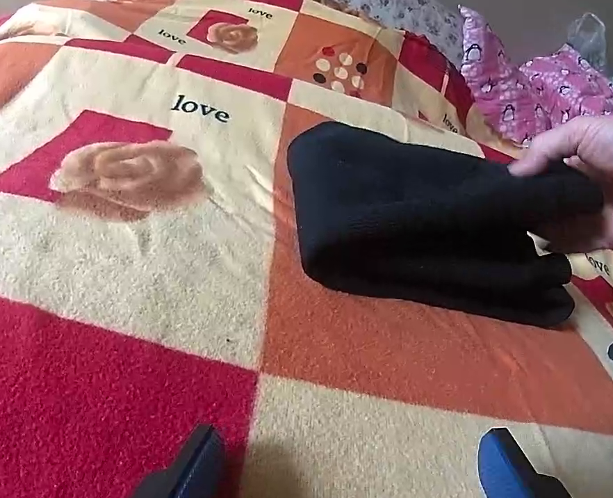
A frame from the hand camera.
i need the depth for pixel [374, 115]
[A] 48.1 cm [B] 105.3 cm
A
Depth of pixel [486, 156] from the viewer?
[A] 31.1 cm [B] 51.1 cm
B
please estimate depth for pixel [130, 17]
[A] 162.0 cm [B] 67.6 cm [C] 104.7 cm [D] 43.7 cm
B
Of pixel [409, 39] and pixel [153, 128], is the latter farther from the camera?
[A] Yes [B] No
B
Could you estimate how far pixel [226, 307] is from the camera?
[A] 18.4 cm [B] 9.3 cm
A
